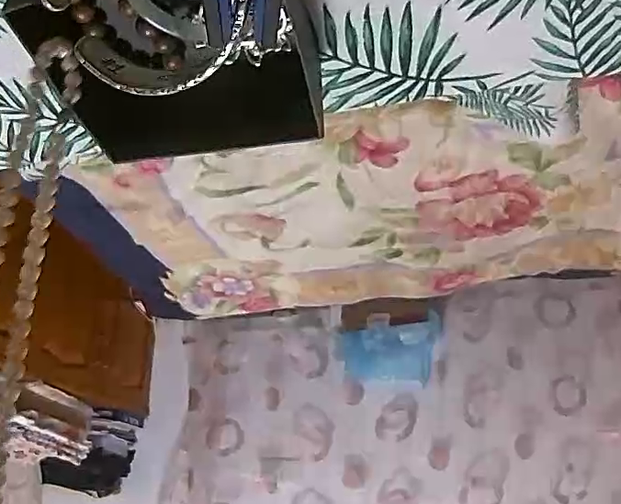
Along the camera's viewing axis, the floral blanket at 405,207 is 1.08 metres out.
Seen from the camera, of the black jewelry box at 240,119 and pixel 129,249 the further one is pixel 129,249.
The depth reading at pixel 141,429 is 2.21 metres.
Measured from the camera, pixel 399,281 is 1.39 metres away.
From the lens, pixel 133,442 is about 2.17 metres away.
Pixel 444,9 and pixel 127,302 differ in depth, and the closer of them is pixel 444,9.
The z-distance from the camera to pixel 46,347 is 1.68 metres.
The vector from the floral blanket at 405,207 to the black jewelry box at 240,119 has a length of 0.80 metres.
